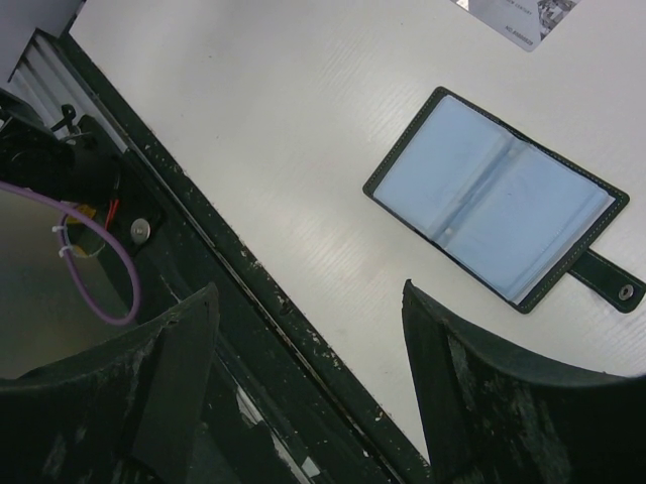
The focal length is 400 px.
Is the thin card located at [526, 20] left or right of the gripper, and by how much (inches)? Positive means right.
+6.2
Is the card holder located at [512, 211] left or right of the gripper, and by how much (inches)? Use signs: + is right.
+5.5
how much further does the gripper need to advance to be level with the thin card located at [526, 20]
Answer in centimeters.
23.4
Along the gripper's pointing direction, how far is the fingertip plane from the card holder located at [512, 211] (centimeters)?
11.6
